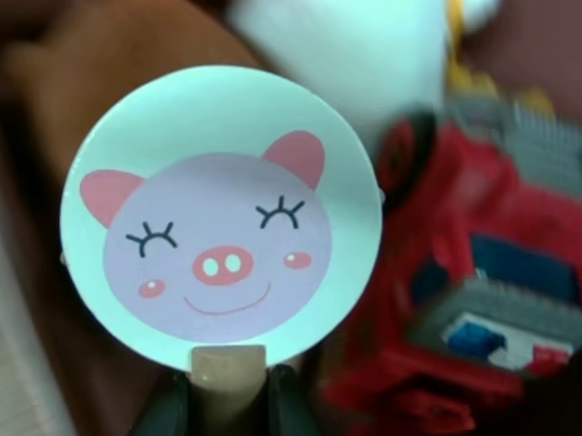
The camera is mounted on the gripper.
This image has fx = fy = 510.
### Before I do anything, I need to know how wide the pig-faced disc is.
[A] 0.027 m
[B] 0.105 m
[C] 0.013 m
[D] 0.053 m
[D] 0.053 m

